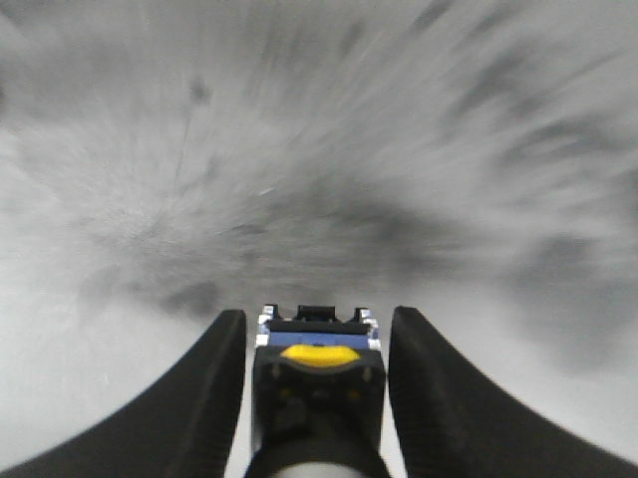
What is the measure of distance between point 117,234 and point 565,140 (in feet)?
0.609

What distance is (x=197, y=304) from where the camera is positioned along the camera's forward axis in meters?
0.193

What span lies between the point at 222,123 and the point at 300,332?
4.68 inches

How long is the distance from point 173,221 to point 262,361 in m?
0.114

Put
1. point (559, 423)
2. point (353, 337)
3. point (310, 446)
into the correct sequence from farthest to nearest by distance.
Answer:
point (559, 423) > point (353, 337) > point (310, 446)

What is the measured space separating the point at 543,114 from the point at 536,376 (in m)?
0.107

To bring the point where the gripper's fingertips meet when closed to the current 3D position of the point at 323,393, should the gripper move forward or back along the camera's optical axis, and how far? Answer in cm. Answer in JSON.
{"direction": "back", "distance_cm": 2.9}

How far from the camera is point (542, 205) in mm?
201

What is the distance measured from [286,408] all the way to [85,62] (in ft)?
0.575

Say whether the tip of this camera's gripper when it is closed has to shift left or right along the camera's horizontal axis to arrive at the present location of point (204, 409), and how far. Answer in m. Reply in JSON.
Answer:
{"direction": "left", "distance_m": 0.018}

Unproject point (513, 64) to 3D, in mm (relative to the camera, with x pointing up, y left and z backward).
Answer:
(67, -83, -208)

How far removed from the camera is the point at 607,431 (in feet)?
0.629

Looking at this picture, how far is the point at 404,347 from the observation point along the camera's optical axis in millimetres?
102

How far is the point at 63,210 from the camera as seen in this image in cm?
19.6

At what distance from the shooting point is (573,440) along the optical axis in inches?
2.64

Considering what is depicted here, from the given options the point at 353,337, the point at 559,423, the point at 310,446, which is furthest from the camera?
the point at 559,423

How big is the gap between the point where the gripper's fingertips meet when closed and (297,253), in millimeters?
79

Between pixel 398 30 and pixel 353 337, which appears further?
pixel 398 30

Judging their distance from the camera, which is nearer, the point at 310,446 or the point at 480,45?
the point at 310,446

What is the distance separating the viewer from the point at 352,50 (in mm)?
207

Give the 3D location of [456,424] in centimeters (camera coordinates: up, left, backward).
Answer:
(-3.0, -2.0, -7.3)

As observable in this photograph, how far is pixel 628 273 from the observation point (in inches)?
7.81

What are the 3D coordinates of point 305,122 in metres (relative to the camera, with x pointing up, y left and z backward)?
(0.042, 0.005, -0.203)

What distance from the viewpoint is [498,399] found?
8.0 cm

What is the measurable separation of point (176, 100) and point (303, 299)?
9.6 centimetres

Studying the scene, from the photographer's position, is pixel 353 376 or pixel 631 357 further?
pixel 631 357

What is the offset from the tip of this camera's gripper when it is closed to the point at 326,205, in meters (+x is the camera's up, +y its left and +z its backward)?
(0.038, -0.004, -0.079)
